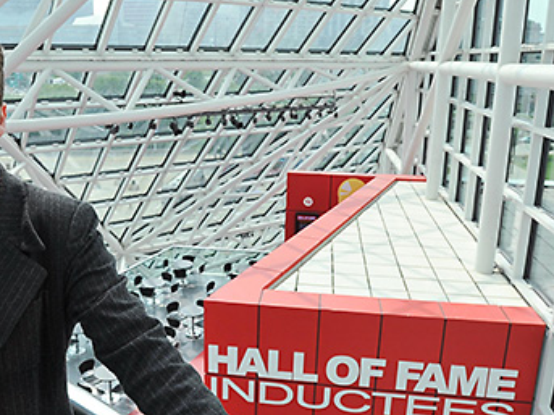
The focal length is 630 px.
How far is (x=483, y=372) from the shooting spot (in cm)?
921

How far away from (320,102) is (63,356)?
26.4 m

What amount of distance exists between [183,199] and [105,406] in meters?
27.8

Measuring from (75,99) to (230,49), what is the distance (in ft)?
17.0

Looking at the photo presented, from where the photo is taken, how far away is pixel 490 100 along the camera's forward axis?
15.6m

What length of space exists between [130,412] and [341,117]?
705 inches

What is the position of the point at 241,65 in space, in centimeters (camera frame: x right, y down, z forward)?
(-113, -439, 1961)

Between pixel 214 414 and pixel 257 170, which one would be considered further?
pixel 257 170

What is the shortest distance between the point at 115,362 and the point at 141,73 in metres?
19.2

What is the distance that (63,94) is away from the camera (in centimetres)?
1960

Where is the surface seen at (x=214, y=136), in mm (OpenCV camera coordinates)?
(-2620, -2898, 25800)

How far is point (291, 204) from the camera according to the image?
20.5 m

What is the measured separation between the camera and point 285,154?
3019 cm

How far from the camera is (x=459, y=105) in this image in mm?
18268

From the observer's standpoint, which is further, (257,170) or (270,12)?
(257,170)

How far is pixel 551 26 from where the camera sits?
34.1ft

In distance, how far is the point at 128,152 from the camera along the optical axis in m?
23.4

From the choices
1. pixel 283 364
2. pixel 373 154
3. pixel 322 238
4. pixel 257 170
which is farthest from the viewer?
pixel 373 154

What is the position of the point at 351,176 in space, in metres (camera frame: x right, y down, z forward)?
(2.30, -0.95, 20.07)

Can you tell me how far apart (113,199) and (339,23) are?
11.2m

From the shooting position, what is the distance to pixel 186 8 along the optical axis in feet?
57.2

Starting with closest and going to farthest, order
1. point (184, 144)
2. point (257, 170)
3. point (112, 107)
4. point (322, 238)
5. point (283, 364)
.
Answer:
1. point (283, 364)
2. point (322, 238)
3. point (112, 107)
4. point (184, 144)
5. point (257, 170)

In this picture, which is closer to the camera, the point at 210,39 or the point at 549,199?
the point at 549,199
